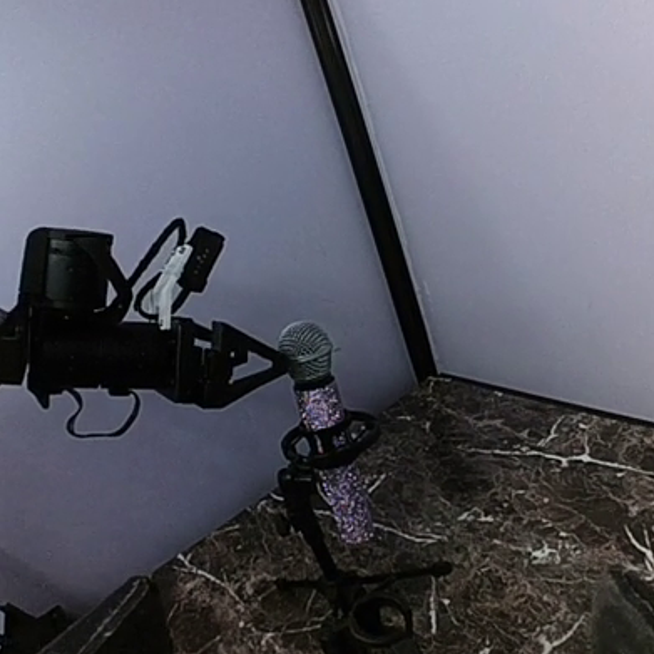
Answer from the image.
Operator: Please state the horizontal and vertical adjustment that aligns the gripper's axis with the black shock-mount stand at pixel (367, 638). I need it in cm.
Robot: left by 0.8 centimetres; down by 21.3 centimetres
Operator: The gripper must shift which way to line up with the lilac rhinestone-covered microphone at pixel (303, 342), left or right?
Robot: left
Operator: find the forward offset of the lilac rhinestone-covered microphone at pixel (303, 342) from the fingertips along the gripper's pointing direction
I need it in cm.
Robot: 38.6 centimetres
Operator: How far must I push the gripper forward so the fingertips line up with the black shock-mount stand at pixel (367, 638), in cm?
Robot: 13.3 centimetres
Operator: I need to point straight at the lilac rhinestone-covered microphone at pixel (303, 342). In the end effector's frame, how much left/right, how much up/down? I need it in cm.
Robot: left by 6.9 centimetres; down by 14.6 centimetres
